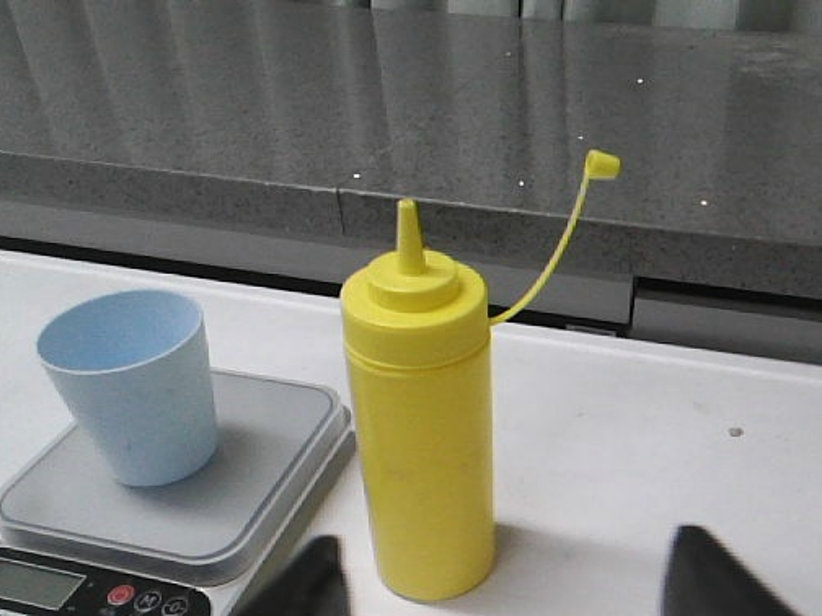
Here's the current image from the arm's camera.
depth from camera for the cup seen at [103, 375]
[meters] 0.354 m
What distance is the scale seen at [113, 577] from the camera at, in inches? 15.0 in
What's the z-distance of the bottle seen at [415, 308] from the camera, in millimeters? 315 mm
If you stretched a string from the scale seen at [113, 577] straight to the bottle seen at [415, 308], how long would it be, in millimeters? 203 mm
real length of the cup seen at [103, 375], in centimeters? 9.8 cm
